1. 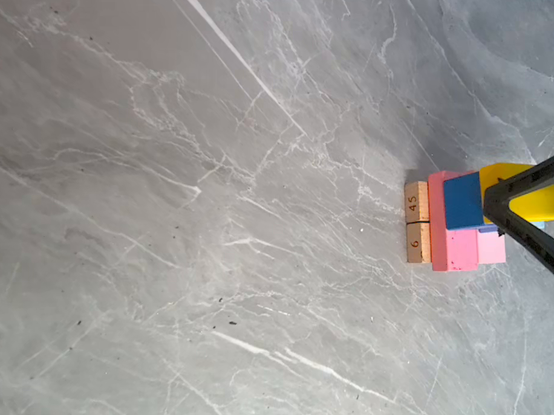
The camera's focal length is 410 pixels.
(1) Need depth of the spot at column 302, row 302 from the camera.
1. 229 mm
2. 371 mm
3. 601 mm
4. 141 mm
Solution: 1. 229 mm
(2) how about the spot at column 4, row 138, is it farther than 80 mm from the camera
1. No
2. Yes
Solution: 2. Yes
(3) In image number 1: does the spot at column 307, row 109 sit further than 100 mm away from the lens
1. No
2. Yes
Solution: 2. Yes
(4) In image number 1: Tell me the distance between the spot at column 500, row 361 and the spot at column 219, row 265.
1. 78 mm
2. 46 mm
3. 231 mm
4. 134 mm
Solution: 3. 231 mm
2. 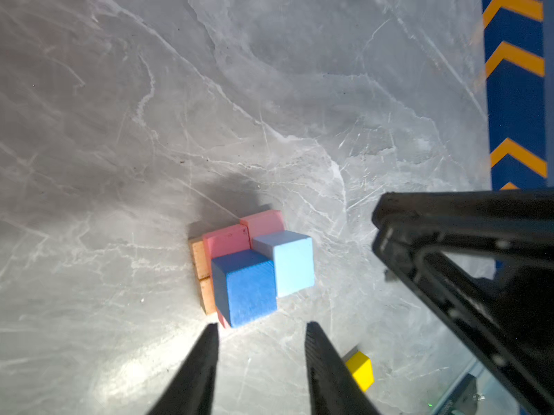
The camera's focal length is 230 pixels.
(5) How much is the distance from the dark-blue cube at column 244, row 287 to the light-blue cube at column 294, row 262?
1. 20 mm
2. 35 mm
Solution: 2. 35 mm
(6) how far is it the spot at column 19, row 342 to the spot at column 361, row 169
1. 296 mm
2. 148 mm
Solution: 1. 296 mm
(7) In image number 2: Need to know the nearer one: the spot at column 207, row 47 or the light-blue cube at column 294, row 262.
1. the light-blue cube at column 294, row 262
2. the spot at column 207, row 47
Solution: 1. the light-blue cube at column 294, row 262
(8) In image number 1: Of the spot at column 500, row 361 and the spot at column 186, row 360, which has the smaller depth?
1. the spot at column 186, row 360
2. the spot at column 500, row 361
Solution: 1. the spot at column 186, row 360
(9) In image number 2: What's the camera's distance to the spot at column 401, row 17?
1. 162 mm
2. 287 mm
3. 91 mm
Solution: 2. 287 mm
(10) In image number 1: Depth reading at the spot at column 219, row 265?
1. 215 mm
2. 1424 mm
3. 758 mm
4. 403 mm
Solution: 1. 215 mm
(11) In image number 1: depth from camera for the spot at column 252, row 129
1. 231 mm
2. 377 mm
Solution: 1. 231 mm
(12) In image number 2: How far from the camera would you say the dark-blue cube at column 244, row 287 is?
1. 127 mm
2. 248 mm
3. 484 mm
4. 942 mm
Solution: 1. 127 mm
